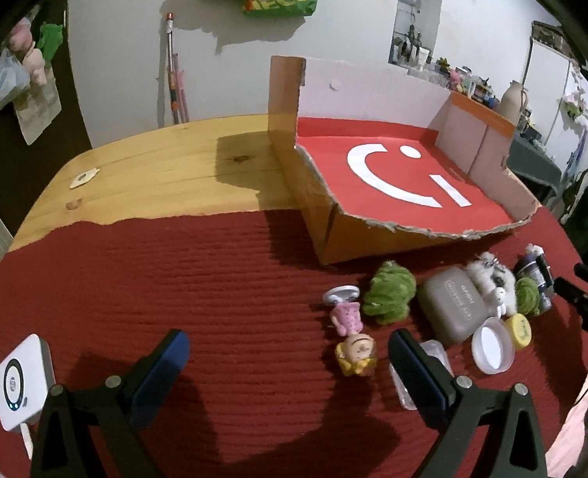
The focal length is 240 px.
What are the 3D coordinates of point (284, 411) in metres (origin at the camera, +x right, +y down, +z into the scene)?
(-0.004, 0.084, 0.096)

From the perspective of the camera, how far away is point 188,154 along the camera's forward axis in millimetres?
270

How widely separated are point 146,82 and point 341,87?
122.1 centimetres

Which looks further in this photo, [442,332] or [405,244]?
[405,244]

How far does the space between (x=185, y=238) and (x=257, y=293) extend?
0.073 meters

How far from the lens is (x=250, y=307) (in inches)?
5.31

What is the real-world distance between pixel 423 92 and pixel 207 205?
0.332 meters

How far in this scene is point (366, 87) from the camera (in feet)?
0.857

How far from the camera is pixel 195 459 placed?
72 mm

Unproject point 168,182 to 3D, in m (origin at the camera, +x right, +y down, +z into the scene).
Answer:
(-0.133, -0.063, 0.226)

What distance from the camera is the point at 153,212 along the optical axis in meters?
0.193

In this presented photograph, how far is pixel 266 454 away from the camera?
3.12 inches

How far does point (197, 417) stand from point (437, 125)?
451 millimetres

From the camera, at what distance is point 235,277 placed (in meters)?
0.148

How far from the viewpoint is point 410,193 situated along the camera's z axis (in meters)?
0.223

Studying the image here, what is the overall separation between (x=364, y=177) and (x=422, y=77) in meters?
1.313

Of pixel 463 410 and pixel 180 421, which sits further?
pixel 180 421

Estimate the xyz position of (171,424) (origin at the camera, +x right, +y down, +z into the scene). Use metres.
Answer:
(-0.063, 0.093, 0.083)

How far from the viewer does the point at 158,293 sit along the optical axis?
0.442ft

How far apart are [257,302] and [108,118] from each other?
151.7 centimetres

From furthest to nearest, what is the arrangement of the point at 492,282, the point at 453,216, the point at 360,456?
the point at 453,216 > the point at 492,282 > the point at 360,456

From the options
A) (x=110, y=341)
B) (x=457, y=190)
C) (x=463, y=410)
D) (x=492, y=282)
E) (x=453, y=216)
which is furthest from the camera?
(x=457, y=190)

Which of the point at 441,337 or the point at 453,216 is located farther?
the point at 453,216
